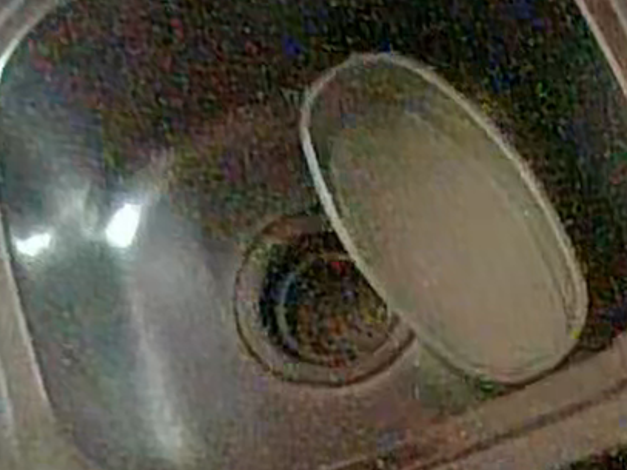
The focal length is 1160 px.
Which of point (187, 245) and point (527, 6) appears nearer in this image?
point (527, 6)

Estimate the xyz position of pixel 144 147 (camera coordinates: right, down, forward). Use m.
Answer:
(-0.099, -0.052, 0.700)

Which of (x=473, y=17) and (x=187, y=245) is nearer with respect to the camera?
(x=473, y=17)

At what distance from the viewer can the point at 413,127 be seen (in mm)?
691

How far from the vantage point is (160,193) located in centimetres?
71.1

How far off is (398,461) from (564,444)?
0.233 ft

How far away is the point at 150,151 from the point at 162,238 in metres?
0.053

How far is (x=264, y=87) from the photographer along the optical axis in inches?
27.65

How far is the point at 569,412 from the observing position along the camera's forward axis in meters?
0.492

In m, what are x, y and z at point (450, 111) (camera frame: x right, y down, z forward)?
(0.082, -0.074, 0.689)

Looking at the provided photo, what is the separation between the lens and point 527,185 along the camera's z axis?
0.683 m

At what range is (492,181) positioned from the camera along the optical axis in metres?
0.686

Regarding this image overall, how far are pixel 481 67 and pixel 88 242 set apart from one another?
252mm

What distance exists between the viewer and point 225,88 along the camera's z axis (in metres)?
0.697

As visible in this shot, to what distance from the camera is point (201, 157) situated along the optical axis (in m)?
0.714

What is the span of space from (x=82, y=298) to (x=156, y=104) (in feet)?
0.400

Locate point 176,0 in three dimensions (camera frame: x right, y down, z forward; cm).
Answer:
(-7.6, -13.1, 66.1)

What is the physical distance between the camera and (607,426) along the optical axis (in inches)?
18.82

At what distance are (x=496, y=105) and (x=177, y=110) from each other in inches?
7.42

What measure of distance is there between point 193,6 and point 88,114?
87 millimetres
